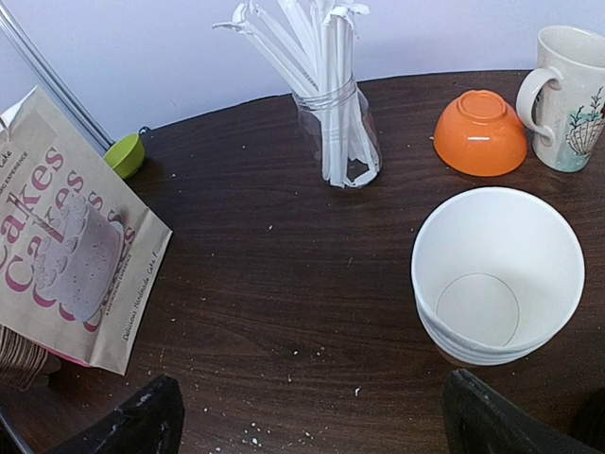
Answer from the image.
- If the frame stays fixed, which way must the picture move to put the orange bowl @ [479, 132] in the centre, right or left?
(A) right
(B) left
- B
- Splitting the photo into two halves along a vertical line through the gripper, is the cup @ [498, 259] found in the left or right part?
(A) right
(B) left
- A
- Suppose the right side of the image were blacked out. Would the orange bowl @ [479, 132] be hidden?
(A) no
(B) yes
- B
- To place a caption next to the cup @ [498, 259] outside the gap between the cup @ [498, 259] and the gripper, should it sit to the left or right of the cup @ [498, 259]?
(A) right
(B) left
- A
